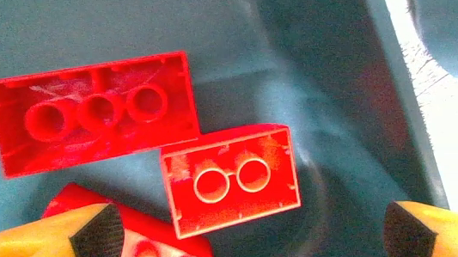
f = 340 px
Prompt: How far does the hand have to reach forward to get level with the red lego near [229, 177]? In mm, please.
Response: 29 mm from the fingertips.

